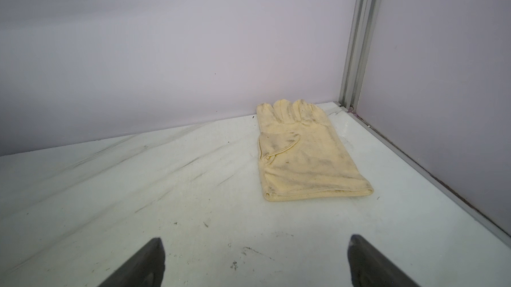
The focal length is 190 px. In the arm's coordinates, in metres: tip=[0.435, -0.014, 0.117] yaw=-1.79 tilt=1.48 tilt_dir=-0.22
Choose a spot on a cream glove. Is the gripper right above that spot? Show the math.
Cream glove: pixel (306, 160)
Going straight down, the gripper lands: below the image
Error right in the image ≈ 0.071 m
Error up in the image ≈ 0.170 m
Image right, in the arm's axes = (cos(yaw), sin(yaw)) = (cos(-1.79), sin(-1.79)) = (-0.217, -0.976)
Image up, in the arm's axes = (-sin(yaw), cos(yaw)) = (0.976, -0.217)
Move = error right * image right + error up * image up = 0.071 * (-0.217, -0.976) + 0.170 * (0.976, -0.217) = (0.151, -0.106) m
Goal = tip + move = (0.435, -0.014) + (0.151, -0.106) = (0.586, -0.120) m
Length of the move = sqrt(0.151^2 + (-0.106)^2) = 0.184 m
Lined up (within 0.02 m)? 0.184 >= 0.02, so no
